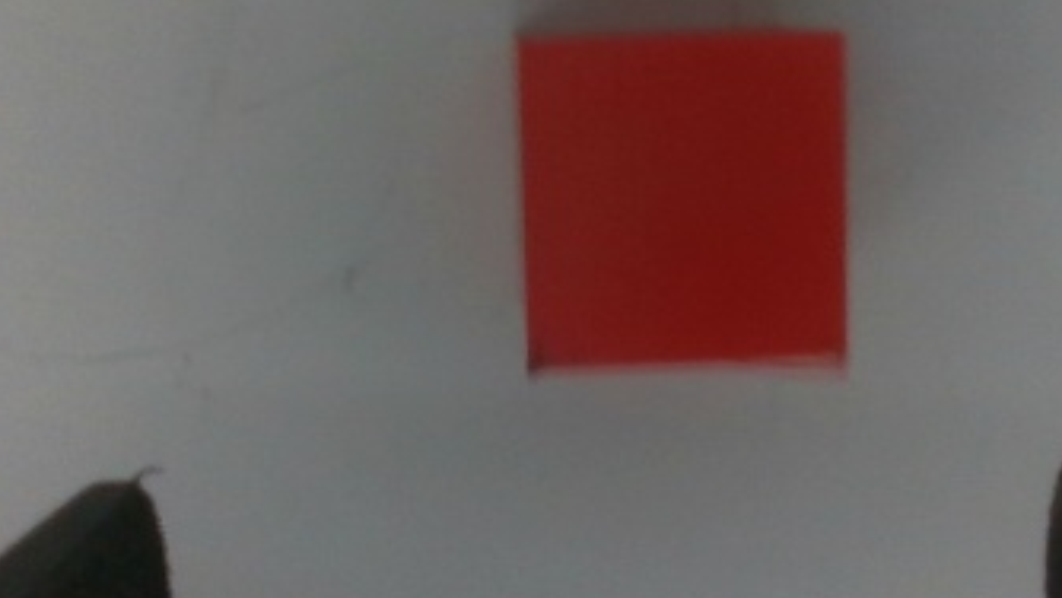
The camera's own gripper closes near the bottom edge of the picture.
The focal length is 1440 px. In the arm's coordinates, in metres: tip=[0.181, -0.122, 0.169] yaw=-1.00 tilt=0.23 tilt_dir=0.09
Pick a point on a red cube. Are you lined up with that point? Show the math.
Red cube: at (682, 201)
Where the gripper would land: (534, 322)
Offset right in the picture ~ 0.021 m
Offset up in the picture ~ 0.016 m
Picture right, in the arm's axes = (cos(yaw), sin(yaw)) = (cos(-1.00), sin(-1.00)) = (0.540, -0.841)
Picture up, in the arm's axes = (-sin(yaw), cos(yaw)) = (0.841, 0.540)
Move = offset right * picture right + offset up * picture up = 0.021 * (0.540, -0.841) + 0.016 * (0.841, 0.540) = (0.025, -0.009) m
Target = tip + move = (0.181, -0.122) + (0.025, -0.009) = (0.206, -0.131) m
Distance to move = sqrt(0.025**2 + (-0.009)**2) = 0.027 m
Lined up (within 0.02 m)? 0.027 >= 0.02, so no
